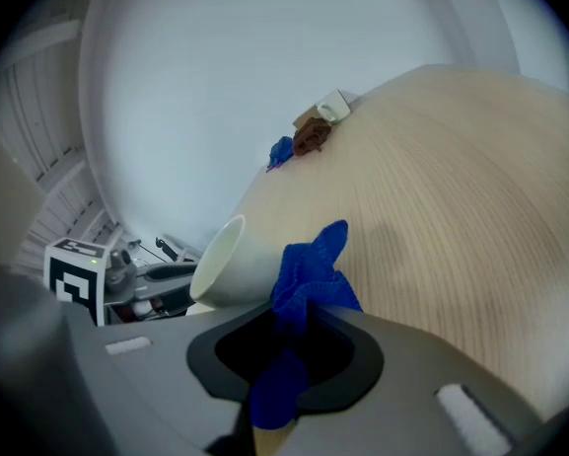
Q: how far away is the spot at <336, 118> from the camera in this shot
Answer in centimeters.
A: Close to 38.0 centimeters.
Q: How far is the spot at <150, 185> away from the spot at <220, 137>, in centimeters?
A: Just about 106.4 centimeters.
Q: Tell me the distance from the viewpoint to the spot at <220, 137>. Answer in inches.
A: Roughly 28.7 inches.
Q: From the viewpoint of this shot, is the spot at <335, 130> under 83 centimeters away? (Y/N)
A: Y
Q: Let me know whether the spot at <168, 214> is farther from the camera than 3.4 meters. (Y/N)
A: N
